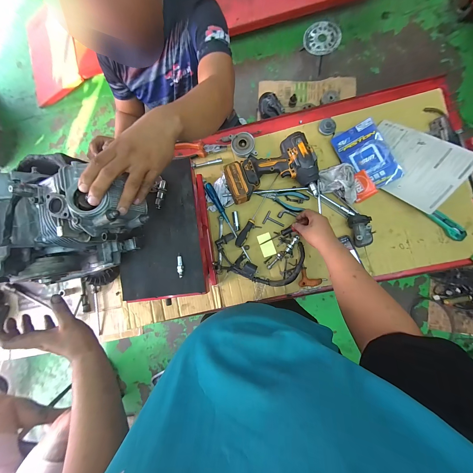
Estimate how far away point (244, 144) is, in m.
0.66
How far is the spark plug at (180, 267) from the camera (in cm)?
51.0
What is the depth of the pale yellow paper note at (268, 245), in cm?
66.2
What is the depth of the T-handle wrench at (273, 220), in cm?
65.9
